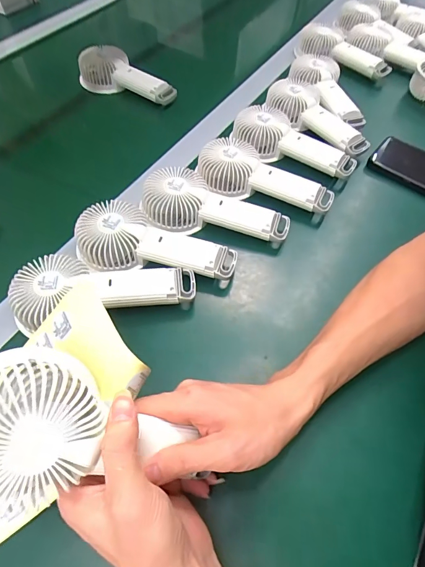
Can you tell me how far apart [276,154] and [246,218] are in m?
0.15

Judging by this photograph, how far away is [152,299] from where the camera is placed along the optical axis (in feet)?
1.17

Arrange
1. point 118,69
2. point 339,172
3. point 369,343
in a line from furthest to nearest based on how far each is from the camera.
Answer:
point 118,69, point 339,172, point 369,343

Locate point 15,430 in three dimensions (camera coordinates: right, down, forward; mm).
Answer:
(-107, 79, 193)

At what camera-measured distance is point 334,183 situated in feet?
1.62

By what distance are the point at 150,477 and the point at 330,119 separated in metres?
0.52

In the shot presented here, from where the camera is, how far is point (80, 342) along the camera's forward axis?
25.4 centimetres

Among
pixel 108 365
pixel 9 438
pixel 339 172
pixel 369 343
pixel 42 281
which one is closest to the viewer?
pixel 9 438

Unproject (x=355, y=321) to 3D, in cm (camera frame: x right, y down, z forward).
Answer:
(12.6, 3.4, 31.5)

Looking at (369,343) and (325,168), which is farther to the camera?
(325,168)

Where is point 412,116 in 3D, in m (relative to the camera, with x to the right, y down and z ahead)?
(0.351, -0.291, 0.625)

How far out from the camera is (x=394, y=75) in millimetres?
636

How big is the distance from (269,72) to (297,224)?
0.38m

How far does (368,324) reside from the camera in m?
0.31

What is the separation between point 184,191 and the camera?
41.3 cm

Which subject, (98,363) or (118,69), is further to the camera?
(118,69)

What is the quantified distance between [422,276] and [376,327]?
0.222 feet

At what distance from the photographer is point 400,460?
0.993 feet

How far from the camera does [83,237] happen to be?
0.38 meters

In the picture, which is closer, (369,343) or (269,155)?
(369,343)

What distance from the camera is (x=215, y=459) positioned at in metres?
0.23

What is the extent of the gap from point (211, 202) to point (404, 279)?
0.713 feet

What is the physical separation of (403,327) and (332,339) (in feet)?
0.24
